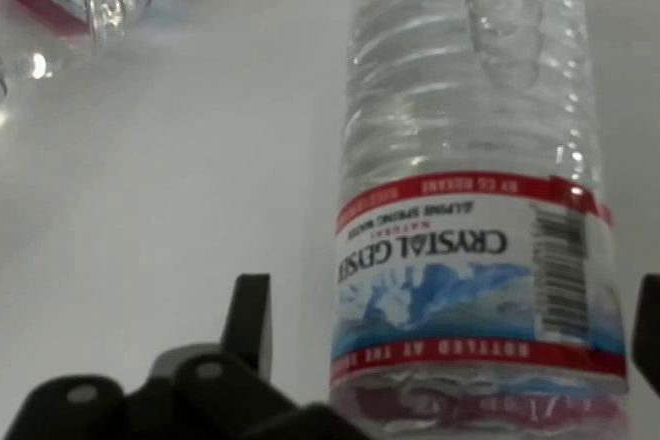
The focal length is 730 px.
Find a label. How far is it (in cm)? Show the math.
Location: (477, 287)
Endpoints: (338, 294), (617, 304)
Size in pixels = √((617 - 338)² + (304 - 294)²) = 279 px
Physical size ≈ 5.9 cm
Distance = focal length × physical size / size in pixels = 730 × 5.9 / 279 = 15.4 cm
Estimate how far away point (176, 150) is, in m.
0.21
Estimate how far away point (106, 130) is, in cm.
21.5
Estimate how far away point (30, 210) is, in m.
0.20
